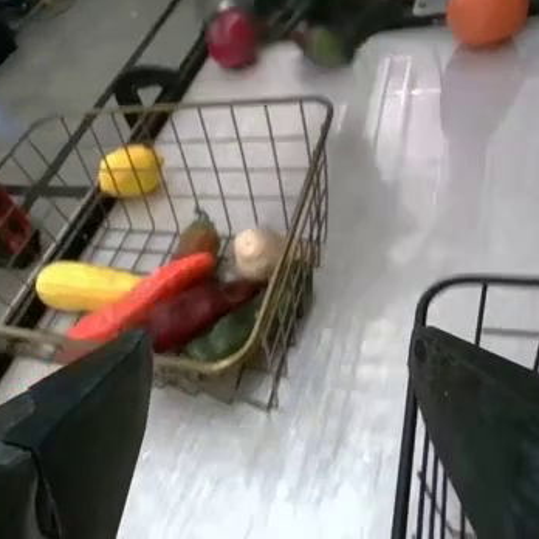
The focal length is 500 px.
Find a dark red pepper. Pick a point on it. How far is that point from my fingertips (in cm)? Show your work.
Where the fingertips would meet: at (280, 352), depth: about 11.0 cm
Dark red pepper: at (186, 315), depth: about 35.2 cm
Ahead = object depth - fingertip depth = 35.2 - 11.0 = 24.2 cm
Right of the fingertips: about -4.3 cm
Down from the fingertips: about 1.6 cm
Straight-line distance = sqrt(ahead^2 + right^2 + down^2) = sqrt(24.2^2 + (-4.3)^2 + 1.6^2) = 24.6 cm
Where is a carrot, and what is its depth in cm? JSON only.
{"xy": [186, 270], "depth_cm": 38.4}
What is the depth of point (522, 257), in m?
0.372
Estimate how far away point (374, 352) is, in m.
0.359
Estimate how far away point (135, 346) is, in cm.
9.4
